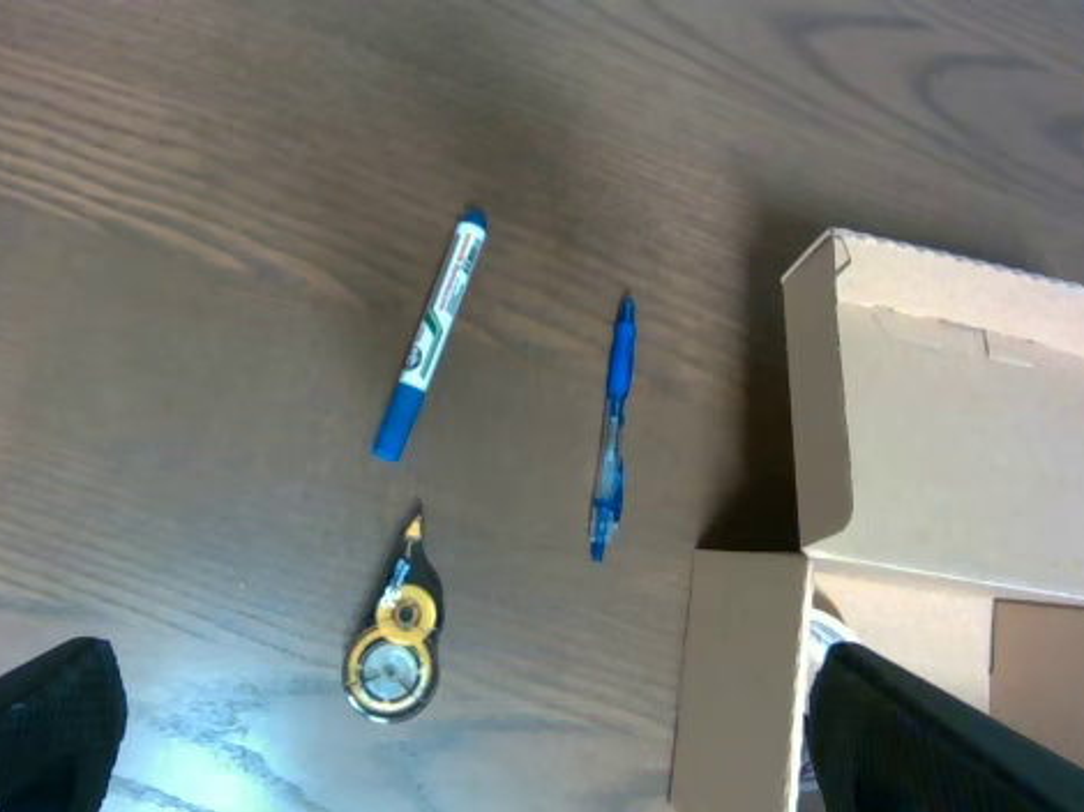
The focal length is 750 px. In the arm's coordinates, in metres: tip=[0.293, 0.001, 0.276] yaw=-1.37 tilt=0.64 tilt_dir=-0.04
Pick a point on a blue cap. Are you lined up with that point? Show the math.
Blue cap: pixel (404, 404)
Going straight down, the gripper lands at: (353, 574)
Offset right in the picture ~ 0.021 m
Offset up in the picture ~ 0.084 m
Picture right, in the arm's axes = (cos(yaw), sin(yaw)) = (cos(-1.37), sin(-1.37)) = (0.199, -0.980)
Picture up, in the arm's axes = (-sin(yaw), cos(yaw)) = (0.980, 0.199)
Move = offset right * picture right + offset up * picture up = 0.021 * (0.199, -0.980) + 0.084 * (0.980, 0.199) = (0.086, -0.004) m
Goal = tip + move = (0.293, 0.001) + (0.086, -0.004) = (0.379, -0.003) m
Length of the move = sqrt(0.086**2 + (-0.004)**2) = 0.086 m
Lined up (within 0.02 m)? 0.086 >= 0.02, so no
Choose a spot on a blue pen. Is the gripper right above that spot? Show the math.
Blue pen: pixel (605, 515)
Going straight down, the gripper lands at: (353, 574)
Offset right in the picture ~ 0.130 m
Offset up in the picture ~ 0.032 m
Picture right, in the arm's axes = (cos(yaw), sin(yaw)) = (cos(-1.37), sin(-1.37)) = (0.199, -0.980)
Picture up, in the arm's axes = (-sin(yaw), cos(yaw)) = (0.980, 0.199)
Move = offset right * picture right + offset up * picture up = 0.130 * (0.199, -0.980) + 0.032 * (0.980, 0.199) = (0.057, -0.121) m
Goal = tip + move = (0.293, 0.001) + (0.057, -0.121) = (0.350, -0.120) m
Length of the move = sqrt(0.057**2 + (-0.121)**2) = 0.134 m
Lined up (within 0.02 m)? 0.134 >= 0.02, so no
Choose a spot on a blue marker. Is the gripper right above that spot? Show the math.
Blue marker: pixel (425, 349)
Going straight down, the gripper lands at: (353, 574)
Offset right in the picture ~ 0.031 m
Offset up in the picture ~ 0.113 m
Picture right, in the arm's axes = (cos(yaw), sin(yaw)) = (cos(-1.37), sin(-1.37)) = (0.199, -0.980)
Picture up, in the arm's axes = (-sin(yaw), cos(yaw)) = (0.980, 0.199)
Move = offset right * picture right + offset up * picture up = 0.031 * (0.199, -0.980) + 0.113 * (0.980, 0.199) = (0.117, -0.008) m
Goal = tip + move = (0.293, 0.001) + (0.117, -0.008) = (0.410, -0.007) m
Length of the move = sqrt(0.117**2 + (-0.008)**2) = 0.117 m
Lined up (within 0.02 m)? 0.117 >= 0.02, so no
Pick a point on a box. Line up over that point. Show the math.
Box: pixel (990, 379)
Going straight down, the gripper lands at: (353, 574)
Offset right in the picture ~ 0.284 m
Offset up in the picture ~ 0.094 m
Picture right, in the arm's axes = (cos(yaw), sin(yaw)) = (cos(-1.37), sin(-1.37)) = (0.199, -0.980)
Picture up, in the arm's axes = (-sin(yaw), cos(yaw)) = (0.980, 0.199)
Move = offset right * picture right + offset up * picture up = 0.284 * (0.199, -0.980) + 0.094 * (0.980, 0.199) = (0.149, -0.260) m
Goal = tip + move = (0.293, 0.001) + (0.149, -0.260) = (0.442, -0.259) m
Length of the move = sqrt(0.149**2 + (-0.260)**2) = 0.300 m
Lined up already (within 0.02 m)? 0.300 >= 0.02, so no
